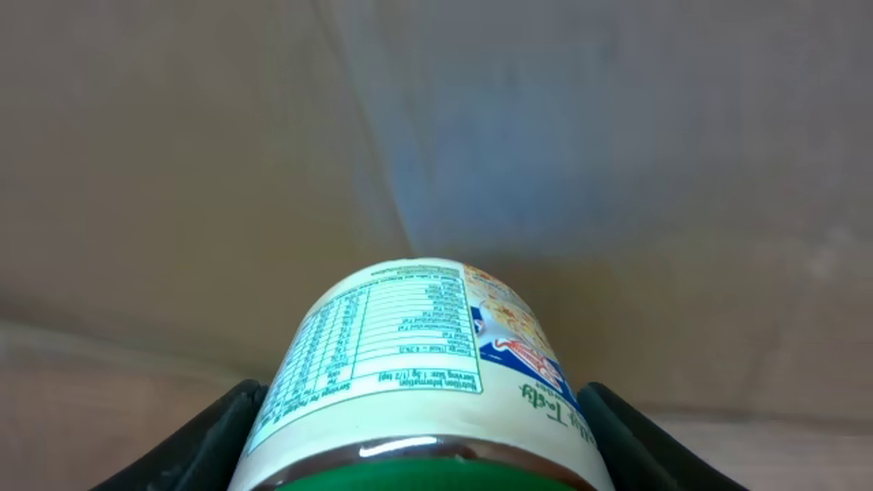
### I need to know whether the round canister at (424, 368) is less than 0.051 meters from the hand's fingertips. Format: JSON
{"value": true}

